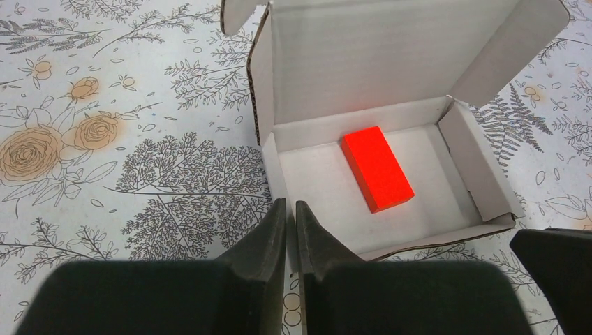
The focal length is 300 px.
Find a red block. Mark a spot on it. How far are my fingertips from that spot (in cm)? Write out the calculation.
Where the fingertips would meet: at (293, 208), depth ≈ 14.9 cm
Red block: at (383, 183), depth ≈ 17.6 cm
Ahead = object depth - fingertip depth = 17.6 - 14.9 = 2.7 cm
Right of the fingertips ≈ 5.3 cm
Down from the fingertips ≈ -1.1 cm
Straight-line distance = √(ahead² + right² + down²) = √(2.7² + 5.3² + (-1.1)²) = 6.0 cm
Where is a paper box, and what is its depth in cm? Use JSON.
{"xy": [360, 64], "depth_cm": 14.6}
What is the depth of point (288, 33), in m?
0.12
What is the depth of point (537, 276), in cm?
13.1
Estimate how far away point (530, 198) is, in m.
0.19
